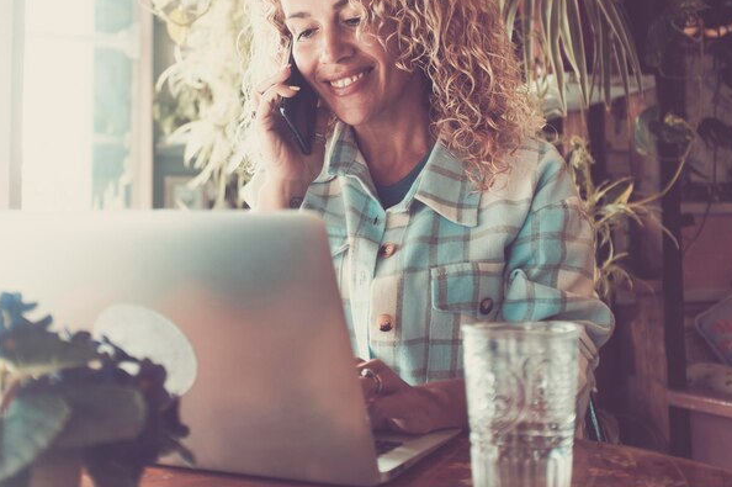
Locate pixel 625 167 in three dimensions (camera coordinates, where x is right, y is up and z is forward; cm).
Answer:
(73, 22, 260)

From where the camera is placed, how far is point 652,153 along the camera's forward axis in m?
2.31

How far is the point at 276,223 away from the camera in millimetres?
605

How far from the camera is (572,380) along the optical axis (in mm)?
653

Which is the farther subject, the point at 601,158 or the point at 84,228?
the point at 601,158

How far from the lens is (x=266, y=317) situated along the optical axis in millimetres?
624

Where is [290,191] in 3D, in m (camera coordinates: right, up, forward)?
(-0.13, 0.09, 1.58)

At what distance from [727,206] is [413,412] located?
2026 millimetres

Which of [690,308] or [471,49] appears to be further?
[690,308]

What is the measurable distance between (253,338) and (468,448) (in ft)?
1.15

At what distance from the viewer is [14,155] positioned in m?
2.52

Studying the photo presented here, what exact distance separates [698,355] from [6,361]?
2.29 metres

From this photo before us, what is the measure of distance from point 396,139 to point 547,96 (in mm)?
876

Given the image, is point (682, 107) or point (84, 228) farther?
point (682, 107)

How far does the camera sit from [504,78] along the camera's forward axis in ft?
5.31

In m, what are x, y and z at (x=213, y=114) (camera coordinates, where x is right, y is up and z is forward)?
(-0.48, 0.41, 2.92)

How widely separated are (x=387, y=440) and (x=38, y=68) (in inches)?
96.0

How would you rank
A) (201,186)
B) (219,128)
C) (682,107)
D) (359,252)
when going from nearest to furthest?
(359,252), (682,107), (219,128), (201,186)

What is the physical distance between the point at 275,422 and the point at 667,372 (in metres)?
1.90

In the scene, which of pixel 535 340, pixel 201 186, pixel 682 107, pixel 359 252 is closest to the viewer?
pixel 535 340

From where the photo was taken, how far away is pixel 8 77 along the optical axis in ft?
8.14

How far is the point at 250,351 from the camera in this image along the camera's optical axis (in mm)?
638

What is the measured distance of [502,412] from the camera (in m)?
0.65
